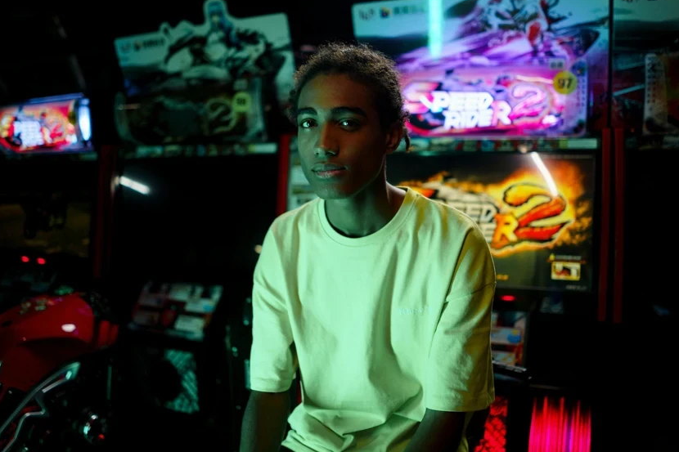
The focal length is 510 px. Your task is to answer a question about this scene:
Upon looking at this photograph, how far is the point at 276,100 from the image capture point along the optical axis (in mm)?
3309

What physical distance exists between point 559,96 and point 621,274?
36.5 inches

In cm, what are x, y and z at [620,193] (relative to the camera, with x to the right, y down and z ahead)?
(138, -16, 255)

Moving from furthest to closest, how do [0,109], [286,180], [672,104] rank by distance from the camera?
[0,109] → [286,180] → [672,104]

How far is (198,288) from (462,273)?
2322 millimetres

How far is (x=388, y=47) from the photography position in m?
2.93

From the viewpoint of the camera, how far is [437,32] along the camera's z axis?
284cm

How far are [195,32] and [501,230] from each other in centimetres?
231

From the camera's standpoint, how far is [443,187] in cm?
285

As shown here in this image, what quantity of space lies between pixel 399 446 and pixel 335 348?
0.32 meters

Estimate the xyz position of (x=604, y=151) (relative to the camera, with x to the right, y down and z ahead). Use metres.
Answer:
(1.32, -0.37, 2.59)

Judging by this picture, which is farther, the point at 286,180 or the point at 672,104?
the point at 286,180

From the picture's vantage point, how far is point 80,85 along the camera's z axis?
13.4 feet

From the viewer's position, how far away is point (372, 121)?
1388mm

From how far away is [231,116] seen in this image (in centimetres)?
320

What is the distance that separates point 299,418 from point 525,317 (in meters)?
1.49

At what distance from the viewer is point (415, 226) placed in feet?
4.70

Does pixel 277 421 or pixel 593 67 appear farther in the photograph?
pixel 593 67

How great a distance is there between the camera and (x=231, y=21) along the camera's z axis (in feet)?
10.7

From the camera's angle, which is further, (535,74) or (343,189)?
(535,74)

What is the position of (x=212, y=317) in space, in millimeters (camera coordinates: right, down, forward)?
(-784, 565, 3144)

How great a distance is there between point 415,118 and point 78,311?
2185 millimetres

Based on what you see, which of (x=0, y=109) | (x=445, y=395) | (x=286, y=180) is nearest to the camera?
(x=445, y=395)
